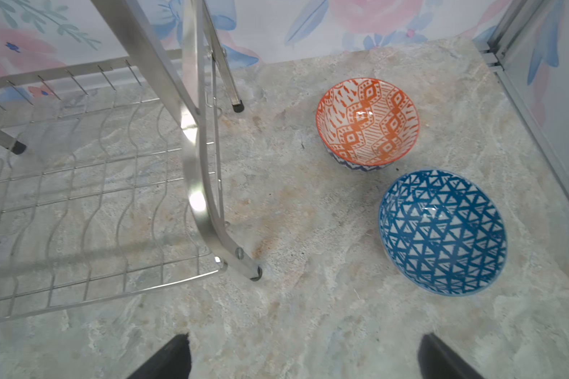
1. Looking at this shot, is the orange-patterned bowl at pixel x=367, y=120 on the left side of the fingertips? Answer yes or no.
no
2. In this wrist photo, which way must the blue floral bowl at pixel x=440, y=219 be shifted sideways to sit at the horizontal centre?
left
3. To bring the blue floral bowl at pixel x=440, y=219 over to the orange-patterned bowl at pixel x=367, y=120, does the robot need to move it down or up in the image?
up
